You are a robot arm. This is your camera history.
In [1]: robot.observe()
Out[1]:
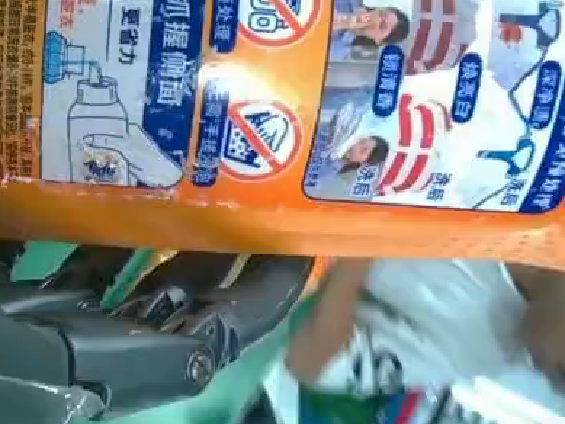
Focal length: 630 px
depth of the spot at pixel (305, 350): 99.8cm.
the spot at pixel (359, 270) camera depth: 102.2cm.
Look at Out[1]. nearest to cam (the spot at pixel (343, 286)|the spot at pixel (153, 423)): The spot at pixel (153, 423).
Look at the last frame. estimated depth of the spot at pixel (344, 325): 100.7cm.
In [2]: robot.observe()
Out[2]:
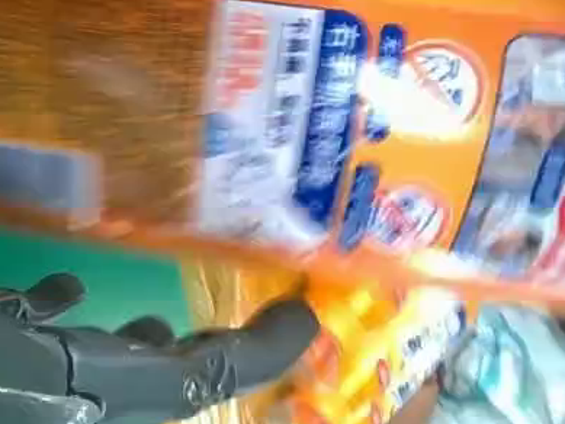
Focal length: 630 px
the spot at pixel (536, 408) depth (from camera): 87.6cm.
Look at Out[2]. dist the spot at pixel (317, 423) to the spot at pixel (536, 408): 44.1cm.
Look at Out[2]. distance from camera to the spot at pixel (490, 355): 91.7cm.
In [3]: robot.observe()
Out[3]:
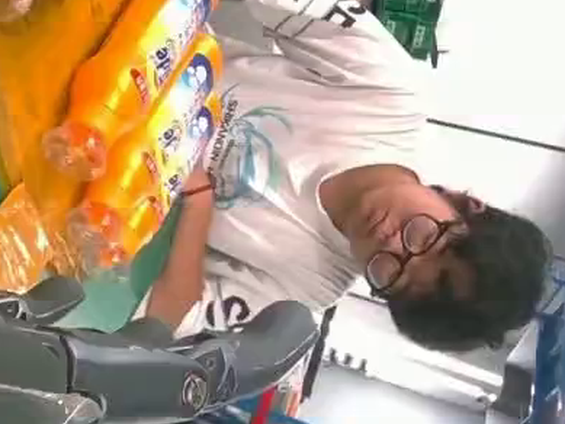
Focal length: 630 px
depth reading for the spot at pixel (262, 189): 101.7cm.
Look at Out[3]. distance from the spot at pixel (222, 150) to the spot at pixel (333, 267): 25.6cm.
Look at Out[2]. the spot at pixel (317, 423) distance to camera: 54.6cm.
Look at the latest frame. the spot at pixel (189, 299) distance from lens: 101.7cm.
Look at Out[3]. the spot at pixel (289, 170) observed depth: 99.7cm.
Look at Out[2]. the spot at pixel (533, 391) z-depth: 88.1cm.
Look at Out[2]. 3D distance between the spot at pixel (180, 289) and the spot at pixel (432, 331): 30.4cm.
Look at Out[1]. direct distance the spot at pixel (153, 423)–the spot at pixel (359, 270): 47.1cm.
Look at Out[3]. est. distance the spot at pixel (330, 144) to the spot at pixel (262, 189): 13.0cm.
